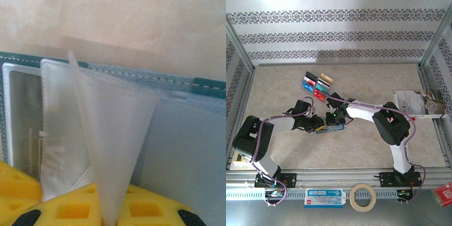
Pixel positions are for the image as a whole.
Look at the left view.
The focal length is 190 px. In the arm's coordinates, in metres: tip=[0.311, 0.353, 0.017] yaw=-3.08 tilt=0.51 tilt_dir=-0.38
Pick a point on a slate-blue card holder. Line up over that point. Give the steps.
Slate-blue card holder: pixel (224, 86)
Where the gripper would land: (109, 190)
Error right in the image ~ 0.042 m
Error up in the image ~ 0.050 m
Image right, in the arm's axes = (cos(yaw), sin(yaw)) = (cos(-3.08), sin(-3.08)) = (-0.998, -0.062)
Image up, in the arm's axes = (-sin(yaw), cos(yaw)) = (0.062, -0.998)
Move = error right * image right + error up * image up = 0.042 * (-0.998, -0.062) + 0.050 * (0.062, -0.998) = (-0.039, -0.053) m
Target = tip + move = (0.311, 0.353) + (-0.039, -0.053) = (0.272, 0.300) m
Distance to move = sqrt((-0.039)**2 + (-0.053)**2) = 0.066 m
Lined up before the move (within 0.02 m)? 0.066 >= 0.02, so no
